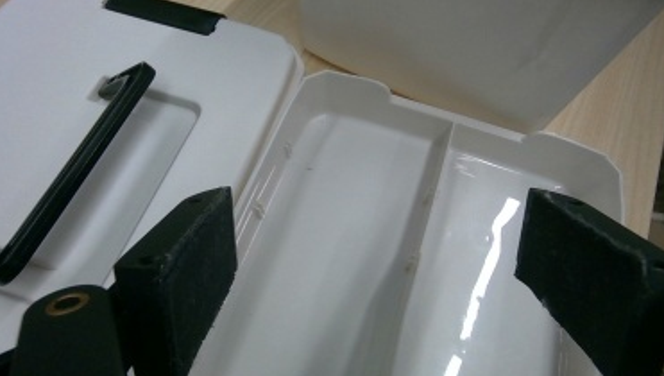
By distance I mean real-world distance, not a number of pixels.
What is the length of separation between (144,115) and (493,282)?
0.200 metres

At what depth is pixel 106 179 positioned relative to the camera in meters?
0.189

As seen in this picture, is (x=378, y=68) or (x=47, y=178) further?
(x=378, y=68)

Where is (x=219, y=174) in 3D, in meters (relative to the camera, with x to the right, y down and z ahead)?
(-0.053, -0.006, 0.186)

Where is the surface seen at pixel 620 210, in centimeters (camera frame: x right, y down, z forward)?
(13.9, 1.1, 18.2)

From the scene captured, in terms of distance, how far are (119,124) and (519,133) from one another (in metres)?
0.198

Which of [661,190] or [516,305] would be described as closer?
[516,305]

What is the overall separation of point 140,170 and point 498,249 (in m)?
0.186

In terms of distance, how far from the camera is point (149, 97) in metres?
0.209

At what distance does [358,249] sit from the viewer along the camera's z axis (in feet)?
0.656

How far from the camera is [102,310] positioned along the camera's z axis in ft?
0.212

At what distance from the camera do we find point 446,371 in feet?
0.581

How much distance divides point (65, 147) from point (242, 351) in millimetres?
129

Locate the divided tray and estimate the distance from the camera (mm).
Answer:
(367, 192), 213 mm

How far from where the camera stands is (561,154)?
20.4cm

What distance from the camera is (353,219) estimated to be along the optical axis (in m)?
0.207

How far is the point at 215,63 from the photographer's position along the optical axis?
8.44 inches

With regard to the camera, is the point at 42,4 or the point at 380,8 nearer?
the point at 380,8
